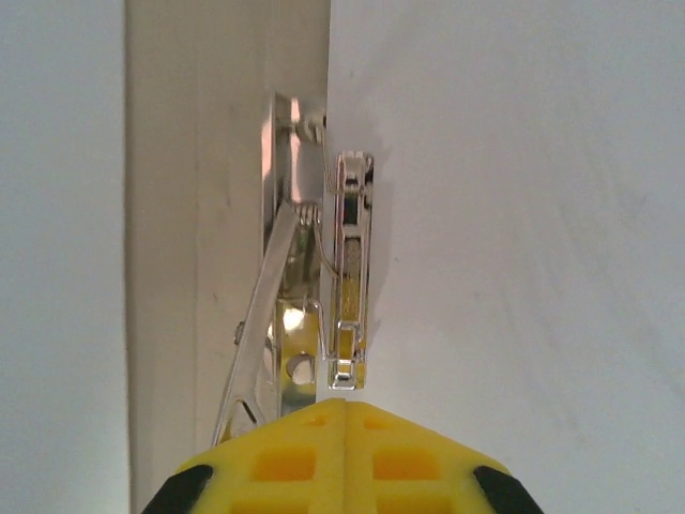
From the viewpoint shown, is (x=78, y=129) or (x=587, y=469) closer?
(x=78, y=129)

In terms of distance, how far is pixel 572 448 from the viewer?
0.14m

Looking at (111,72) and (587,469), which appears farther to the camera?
(587,469)

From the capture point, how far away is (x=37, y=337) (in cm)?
12.6

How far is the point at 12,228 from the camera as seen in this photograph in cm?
12.1

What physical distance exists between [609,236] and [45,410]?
18.4 centimetres

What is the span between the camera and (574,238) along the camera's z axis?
132 mm

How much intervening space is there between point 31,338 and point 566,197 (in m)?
0.17

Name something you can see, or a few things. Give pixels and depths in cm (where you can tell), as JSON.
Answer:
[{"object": "metal clip", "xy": [350, 269], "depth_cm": 12.8}, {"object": "white sheet", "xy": [514, 214], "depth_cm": 13.0}, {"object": "folder", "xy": [215, 193]}]

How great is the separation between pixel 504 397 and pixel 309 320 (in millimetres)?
68

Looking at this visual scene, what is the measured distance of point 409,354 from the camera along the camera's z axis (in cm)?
13.3

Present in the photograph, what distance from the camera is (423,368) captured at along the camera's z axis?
0.13 m

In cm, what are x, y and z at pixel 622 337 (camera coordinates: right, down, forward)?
(9.2, 2.5, 13.7)

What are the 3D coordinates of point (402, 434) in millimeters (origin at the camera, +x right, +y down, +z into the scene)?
(11, 31, 74)

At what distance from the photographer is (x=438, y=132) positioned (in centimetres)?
12.5

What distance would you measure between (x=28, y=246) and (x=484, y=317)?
0.14 meters

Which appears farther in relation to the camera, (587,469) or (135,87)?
(587,469)

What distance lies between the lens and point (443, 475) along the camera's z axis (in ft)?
0.20
